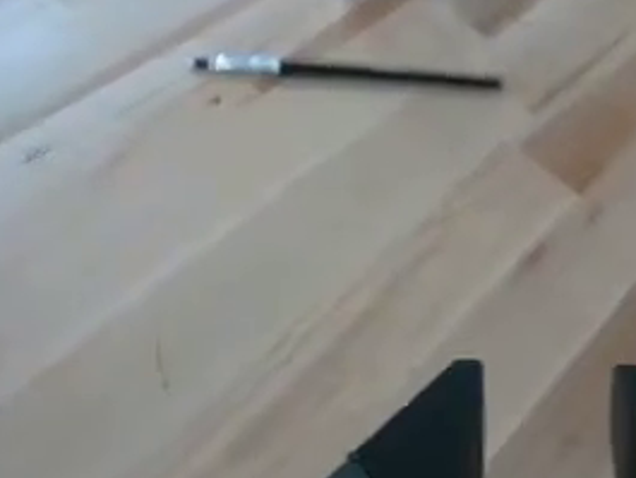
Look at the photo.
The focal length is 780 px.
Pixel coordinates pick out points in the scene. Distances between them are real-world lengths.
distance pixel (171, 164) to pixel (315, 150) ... 2 inches
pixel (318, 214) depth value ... 13 inches
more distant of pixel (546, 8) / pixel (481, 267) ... pixel (546, 8)
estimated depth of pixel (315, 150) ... 13 inches
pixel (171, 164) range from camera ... 13 inches
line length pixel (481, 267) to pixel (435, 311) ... 1 inch
